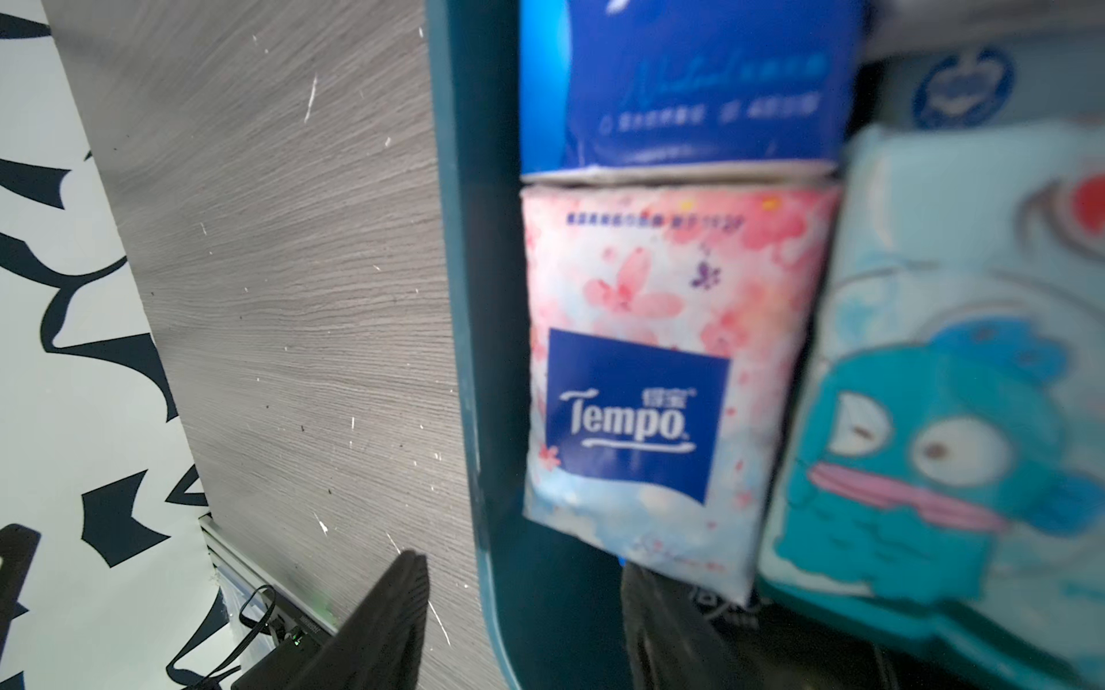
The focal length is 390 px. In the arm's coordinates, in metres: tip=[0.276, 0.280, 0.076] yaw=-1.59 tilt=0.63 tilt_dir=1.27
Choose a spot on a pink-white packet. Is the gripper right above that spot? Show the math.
Pink-white packet: pixel (646, 370)
Where the gripper would land: (633, 451)
Offset right in the picture ≈ 0.022 m
Offset up in the picture ≈ 0.052 m
Picture right, in the arm's axes = (cos(yaw), sin(yaw)) = (cos(-1.59), sin(-1.59)) = (-0.019, -1.000)
Picture up, in the arm's axes = (-sin(yaw), cos(yaw)) = (1.000, -0.019)
Move = offset right · picture right + offset up · picture up = 0.022 · (-0.019, -1.000) + 0.052 · (1.000, -0.019) = (0.052, -0.023) m
New position = tip + move = (0.276, 0.280) + (0.052, -0.023) = (0.328, 0.257) m
Distance to move = √(0.052² + (-0.023)²) = 0.057 m
Lined up (within 0.02 m)? 0.057 ≥ 0.02, so no
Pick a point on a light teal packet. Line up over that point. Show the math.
Light teal packet: pixel (956, 388)
Where the gripper would land: (633, 451)
Offset right in the picture ≈ 0.061 m
Offset up in the picture ≈ 0.058 m
Picture right, in the arm's axes = (cos(yaw), sin(yaw)) = (cos(-1.59), sin(-1.59)) = (-0.019, -1.000)
Picture up, in the arm's axes = (-sin(yaw), cos(yaw)) = (1.000, -0.019)
Move = offset right · picture right + offset up · picture up = 0.061 · (-0.019, -1.000) + 0.058 · (1.000, -0.019) = (0.057, -0.062) m
New position = tip + move = (0.276, 0.280) + (0.057, -0.062) = (0.333, 0.218) m
Distance to move = √(0.057² + (-0.062)²) = 0.084 m
Lined up before the move (within 0.02 m)? 0.084 ≥ 0.02, so no
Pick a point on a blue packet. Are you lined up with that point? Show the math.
Blue packet: pixel (688, 83)
Where the gripper would land: (633, 451)
Offset right in the picture ≈ 0.024 m
Offset up in the picture ≈ 0.094 m
Picture right, in the arm's axes = (cos(yaw), sin(yaw)) = (cos(-1.59), sin(-1.59)) = (-0.019, -1.000)
Picture up, in the arm's axes = (-sin(yaw), cos(yaw)) = (1.000, -0.019)
Move = offset right · picture right + offset up · picture up = 0.024 · (-0.019, -1.000) + 0.094 · (1.000, -0.019) = (0.094, -0.026) m
New position = tip + move = (0.276, 0.280) + (0.094, -0.026) = (0.370, 0.254) m
Distance to move = √(0.094² + (-0.026)²) = 0.098 m
Lined up (within 0.02 m)? 0.098 ≥ 0.02, so no
